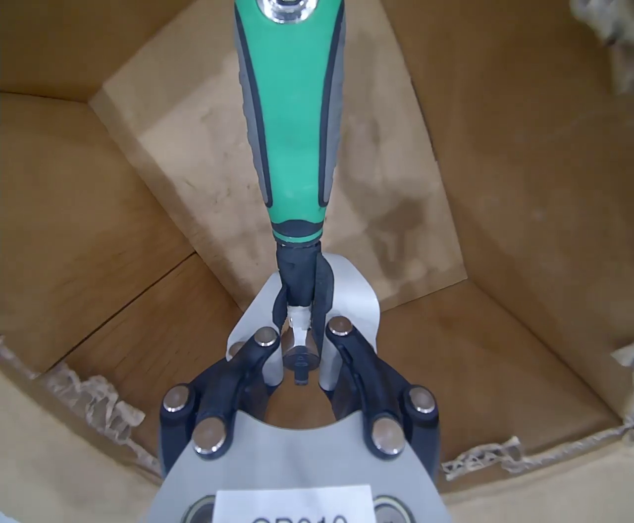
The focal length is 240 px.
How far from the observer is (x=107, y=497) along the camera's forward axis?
0.12 m

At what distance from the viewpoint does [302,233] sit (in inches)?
3.78

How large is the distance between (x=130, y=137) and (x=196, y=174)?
6.1 centimetres

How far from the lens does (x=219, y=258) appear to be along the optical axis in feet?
0.76

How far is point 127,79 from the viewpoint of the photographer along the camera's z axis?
0.536 feet

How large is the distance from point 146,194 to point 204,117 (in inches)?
3.25

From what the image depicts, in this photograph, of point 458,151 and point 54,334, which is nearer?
point 54,334

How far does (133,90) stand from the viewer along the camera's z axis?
0.17 metres

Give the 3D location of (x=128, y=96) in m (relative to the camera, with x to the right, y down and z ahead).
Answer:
(-0.139, -0.132, 0.170)

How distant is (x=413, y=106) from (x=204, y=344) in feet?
0.80

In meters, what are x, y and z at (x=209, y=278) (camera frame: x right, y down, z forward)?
(-0.097, 0.011, 0.232)

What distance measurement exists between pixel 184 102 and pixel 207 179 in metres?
0.06

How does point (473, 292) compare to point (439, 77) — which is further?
point (473, 292)

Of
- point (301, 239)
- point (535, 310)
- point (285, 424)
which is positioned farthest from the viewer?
point (285, 424)

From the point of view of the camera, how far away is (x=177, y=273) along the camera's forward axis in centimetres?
19.8

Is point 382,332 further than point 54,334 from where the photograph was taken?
Yes

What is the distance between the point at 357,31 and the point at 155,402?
0.889 ft

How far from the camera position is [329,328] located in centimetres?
8.5

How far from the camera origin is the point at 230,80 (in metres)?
0.17

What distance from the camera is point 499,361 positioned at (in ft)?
0.50

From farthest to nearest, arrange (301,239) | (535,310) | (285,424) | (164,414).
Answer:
(285,424), (535,310), (301,239), (164,414)

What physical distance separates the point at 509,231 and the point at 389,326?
0.14m

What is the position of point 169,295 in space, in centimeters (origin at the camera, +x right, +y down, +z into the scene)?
(-10.7, 2.2, 18.3)
